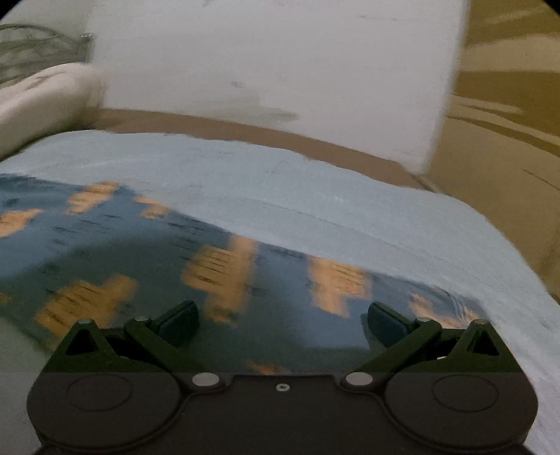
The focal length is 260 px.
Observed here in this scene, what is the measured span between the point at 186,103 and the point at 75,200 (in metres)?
1.30

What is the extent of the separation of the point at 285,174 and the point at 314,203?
0.312 ft

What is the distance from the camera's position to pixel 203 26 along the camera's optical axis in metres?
1.02

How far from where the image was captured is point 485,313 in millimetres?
216

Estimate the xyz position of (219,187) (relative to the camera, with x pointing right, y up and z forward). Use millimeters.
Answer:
(-85, 72, 340)

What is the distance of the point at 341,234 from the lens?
0.30 m

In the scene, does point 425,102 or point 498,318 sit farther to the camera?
point 425,102

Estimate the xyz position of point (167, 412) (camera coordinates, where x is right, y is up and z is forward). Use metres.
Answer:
(-0.023, -0.034, 0.041)

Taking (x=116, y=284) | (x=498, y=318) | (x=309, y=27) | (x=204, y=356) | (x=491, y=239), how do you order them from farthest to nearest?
(x=309, y=27), (x=491, y=239), (x=498, y=318), (x=116, y=284), (x=204, y=356)

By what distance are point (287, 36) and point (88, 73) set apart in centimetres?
95.0

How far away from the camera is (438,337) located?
0.259 ft

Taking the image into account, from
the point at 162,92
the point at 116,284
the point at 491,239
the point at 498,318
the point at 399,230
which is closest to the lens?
the point at 116,284

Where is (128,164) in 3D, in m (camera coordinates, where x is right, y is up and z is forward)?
(-0.261, 0.130, 0.374)

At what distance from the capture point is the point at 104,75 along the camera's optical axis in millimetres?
1170

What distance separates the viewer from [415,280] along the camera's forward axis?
24.8cm

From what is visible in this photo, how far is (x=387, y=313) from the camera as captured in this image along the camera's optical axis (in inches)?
4.48

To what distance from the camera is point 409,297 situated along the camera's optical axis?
21.1 cm

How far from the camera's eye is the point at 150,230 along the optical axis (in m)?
0.22

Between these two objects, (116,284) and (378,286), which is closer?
(116,284)

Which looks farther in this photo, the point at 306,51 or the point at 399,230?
the point at 306,51

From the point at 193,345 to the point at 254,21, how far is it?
4.854 ft

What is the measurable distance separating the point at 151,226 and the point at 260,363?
0.534 ft

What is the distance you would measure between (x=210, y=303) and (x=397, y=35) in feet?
4.85
